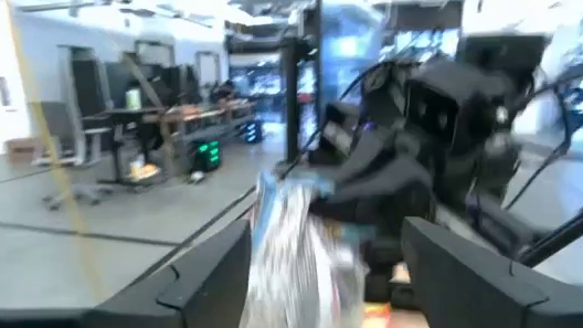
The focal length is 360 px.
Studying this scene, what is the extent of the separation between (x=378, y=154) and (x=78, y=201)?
4432 mm

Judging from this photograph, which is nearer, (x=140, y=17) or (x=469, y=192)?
(x=469, y=192)

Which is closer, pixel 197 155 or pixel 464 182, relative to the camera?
pixel 464 182

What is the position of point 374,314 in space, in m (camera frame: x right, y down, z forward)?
(0.129, 0.233, 0.550)

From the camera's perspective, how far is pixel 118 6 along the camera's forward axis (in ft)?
17.643

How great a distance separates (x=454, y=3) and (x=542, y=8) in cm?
111.7

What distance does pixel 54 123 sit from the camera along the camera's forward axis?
375.0 centimetres

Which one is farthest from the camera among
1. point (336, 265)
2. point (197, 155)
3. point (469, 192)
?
point (197, 155)

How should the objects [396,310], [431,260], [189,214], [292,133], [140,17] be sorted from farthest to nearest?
1. [140,17]
2. [189,214]
3. [292,133]
4. [396,310]
5. [431,260]

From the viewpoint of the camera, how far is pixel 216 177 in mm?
4883

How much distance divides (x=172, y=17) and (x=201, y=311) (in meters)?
6.253

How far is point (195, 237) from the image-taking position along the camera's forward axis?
3.021 m

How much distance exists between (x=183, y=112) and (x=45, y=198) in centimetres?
190.4

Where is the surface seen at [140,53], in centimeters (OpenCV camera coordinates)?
(-229.8, -168.1, 543.1)

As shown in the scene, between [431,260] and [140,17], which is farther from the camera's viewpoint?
[140,17]

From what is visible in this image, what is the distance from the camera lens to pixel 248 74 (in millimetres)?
5950

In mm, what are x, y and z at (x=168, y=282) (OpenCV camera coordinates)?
(-23, 22, 67)

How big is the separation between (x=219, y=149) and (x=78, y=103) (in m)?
1.955

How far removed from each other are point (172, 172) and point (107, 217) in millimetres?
1364

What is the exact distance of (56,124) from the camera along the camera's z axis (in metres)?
3.752

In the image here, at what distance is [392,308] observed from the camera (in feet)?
2.083

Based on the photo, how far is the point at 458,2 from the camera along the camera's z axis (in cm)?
494.9

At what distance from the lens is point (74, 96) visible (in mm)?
3945
